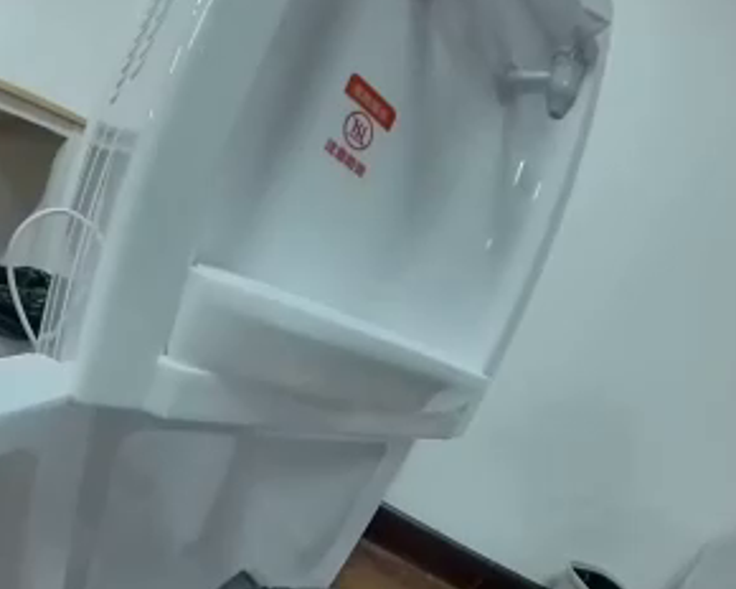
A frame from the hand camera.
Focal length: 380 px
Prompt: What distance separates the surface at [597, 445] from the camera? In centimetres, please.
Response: 71.6 centimetres.

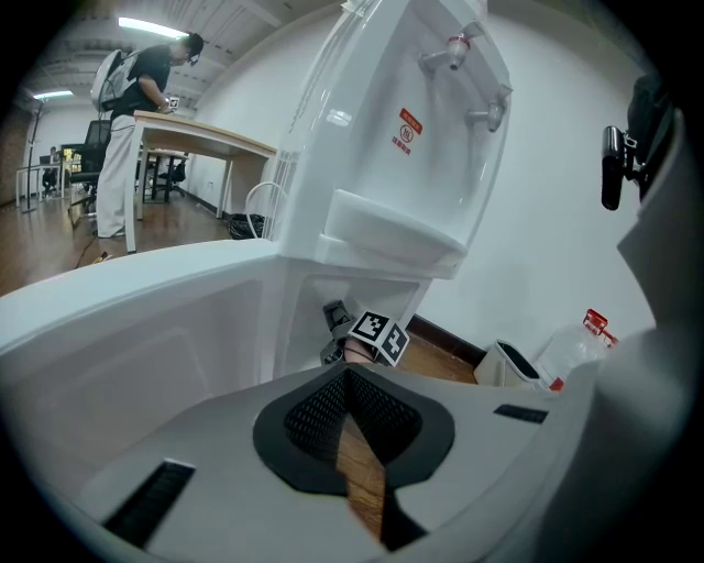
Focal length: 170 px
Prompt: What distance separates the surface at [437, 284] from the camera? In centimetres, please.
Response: 72.6 centimetres.

